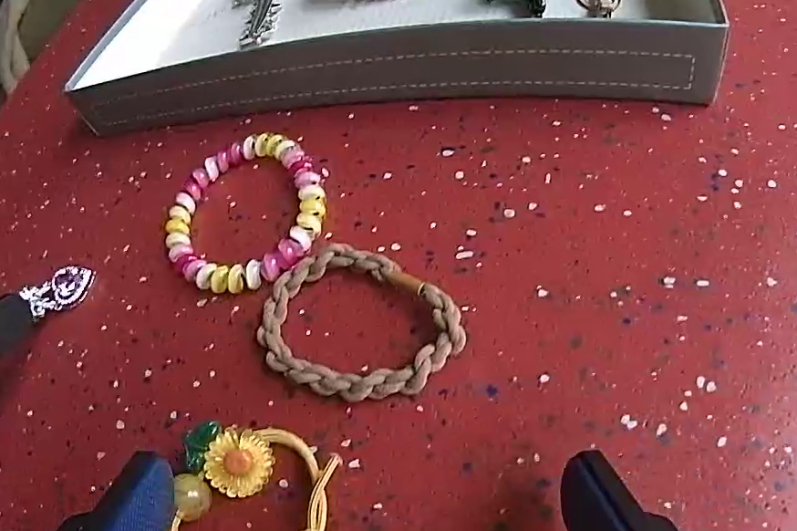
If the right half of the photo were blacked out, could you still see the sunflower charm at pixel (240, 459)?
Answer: yes
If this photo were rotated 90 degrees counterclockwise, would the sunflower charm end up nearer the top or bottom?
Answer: bottom
